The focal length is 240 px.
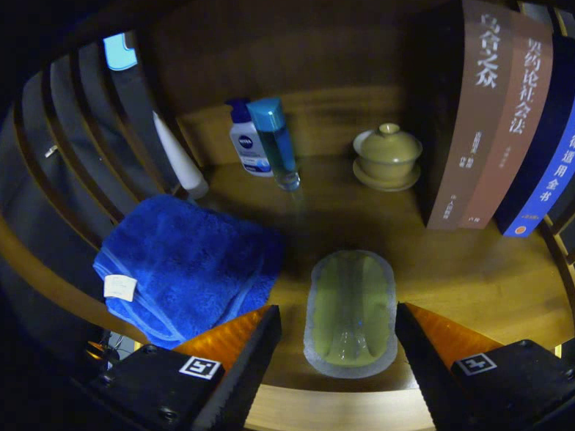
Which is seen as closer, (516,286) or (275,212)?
(516,286)

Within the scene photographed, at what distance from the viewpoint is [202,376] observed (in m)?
0.06

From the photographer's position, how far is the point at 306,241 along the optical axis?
26.2cm

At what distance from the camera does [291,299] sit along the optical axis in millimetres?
218

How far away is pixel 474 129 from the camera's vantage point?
11.8 centimetres

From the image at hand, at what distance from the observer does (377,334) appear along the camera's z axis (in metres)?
0.15

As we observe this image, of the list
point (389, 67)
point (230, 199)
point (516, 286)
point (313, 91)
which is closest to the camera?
point (516, 286)

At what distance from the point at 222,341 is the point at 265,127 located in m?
0.24

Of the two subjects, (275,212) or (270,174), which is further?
(270,174)

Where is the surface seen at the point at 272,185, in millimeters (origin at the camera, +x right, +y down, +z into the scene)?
(-23, -50, 348)

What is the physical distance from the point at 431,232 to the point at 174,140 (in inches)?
13.99

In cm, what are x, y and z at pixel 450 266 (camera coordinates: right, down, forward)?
(15.7, 5.9, 19.1)

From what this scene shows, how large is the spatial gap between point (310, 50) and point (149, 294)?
13.93 inches

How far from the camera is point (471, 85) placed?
9.5cm

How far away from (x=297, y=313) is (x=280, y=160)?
0.676 feet

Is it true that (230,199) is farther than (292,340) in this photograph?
Yes

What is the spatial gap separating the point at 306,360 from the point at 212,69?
16.28 inches

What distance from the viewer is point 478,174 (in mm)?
145

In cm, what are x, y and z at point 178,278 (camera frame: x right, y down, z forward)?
(-9.8, 6.1, 19.0)

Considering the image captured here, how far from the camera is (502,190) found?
0.15 m

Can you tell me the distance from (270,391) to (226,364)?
0.451ft

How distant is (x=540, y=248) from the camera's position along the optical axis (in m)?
0.16

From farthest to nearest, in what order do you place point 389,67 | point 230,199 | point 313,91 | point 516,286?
point 230,199, point 313,91, point 389,67, point 516,286
